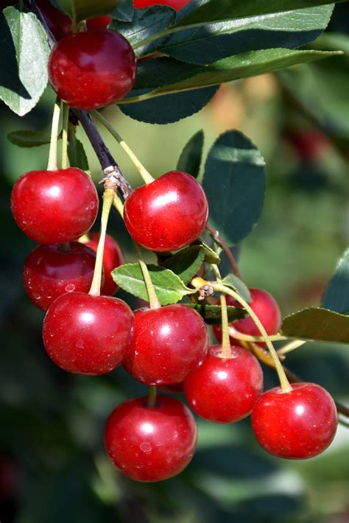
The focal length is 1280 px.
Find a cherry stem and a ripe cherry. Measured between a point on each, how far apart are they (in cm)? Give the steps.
Cherry stem: at (263, 333), depth ≈ 28.1 cm
Ripe cherry: at (151, 438), depth ≈ 29.5 cm
Gap in the image plane ≈ 3.5 cm
Depth gap = 29.5 - 28.1 = 1.4 cm
Total distance = √(gap in the image plane² + depth gap²) = √(3.5² + 1.4²) = 3.8 cm
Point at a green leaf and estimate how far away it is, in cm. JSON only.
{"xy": [235, 185], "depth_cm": 34.6}
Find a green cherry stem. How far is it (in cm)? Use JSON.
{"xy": [101, 242], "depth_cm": 27.3}
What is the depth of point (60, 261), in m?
0.282
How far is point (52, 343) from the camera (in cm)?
27.0
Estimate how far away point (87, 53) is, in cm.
26.2
